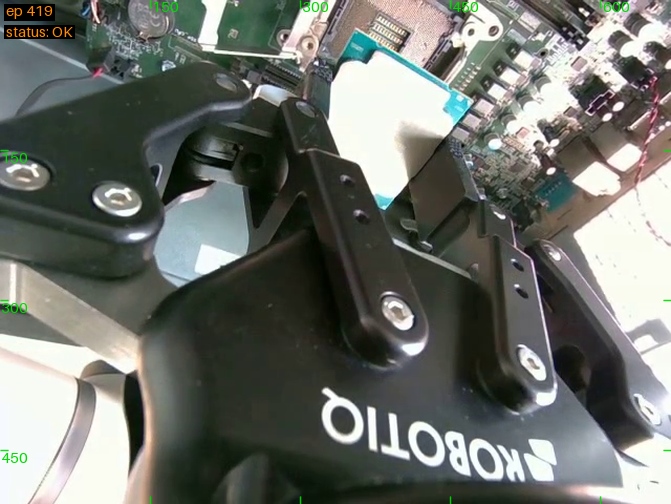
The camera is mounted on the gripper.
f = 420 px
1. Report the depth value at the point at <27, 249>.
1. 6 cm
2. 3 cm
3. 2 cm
1
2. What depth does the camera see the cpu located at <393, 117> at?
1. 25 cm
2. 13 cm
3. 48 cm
2
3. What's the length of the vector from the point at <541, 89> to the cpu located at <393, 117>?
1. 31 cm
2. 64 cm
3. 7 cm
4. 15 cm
4
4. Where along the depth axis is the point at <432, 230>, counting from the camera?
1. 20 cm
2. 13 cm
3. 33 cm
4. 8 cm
2
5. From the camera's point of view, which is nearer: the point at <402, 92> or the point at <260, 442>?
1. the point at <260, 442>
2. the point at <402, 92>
1
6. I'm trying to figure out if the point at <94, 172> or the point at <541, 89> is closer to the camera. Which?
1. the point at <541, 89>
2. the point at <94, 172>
2
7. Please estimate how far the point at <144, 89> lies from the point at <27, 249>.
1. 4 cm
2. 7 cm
1
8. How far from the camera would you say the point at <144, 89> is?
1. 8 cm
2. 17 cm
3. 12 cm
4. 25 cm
1
